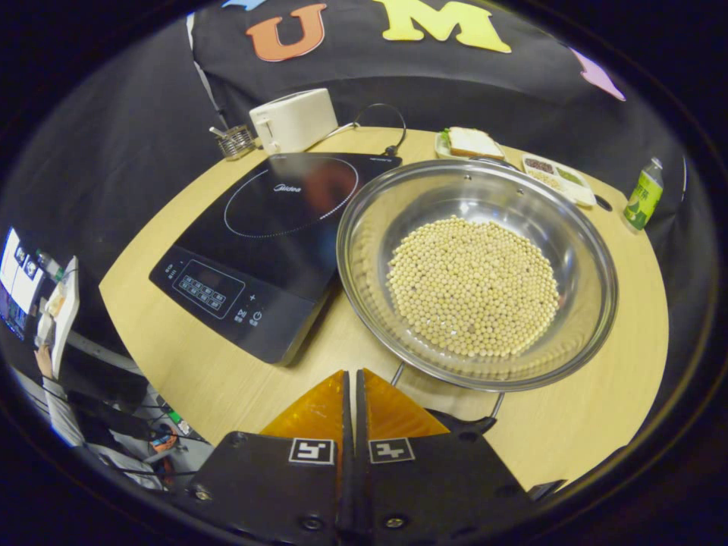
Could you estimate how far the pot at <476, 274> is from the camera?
243 millimetres.
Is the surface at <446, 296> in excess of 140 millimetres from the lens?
yes
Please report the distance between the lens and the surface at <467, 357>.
It's about 192 millimetres away.
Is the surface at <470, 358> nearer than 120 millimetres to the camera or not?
no
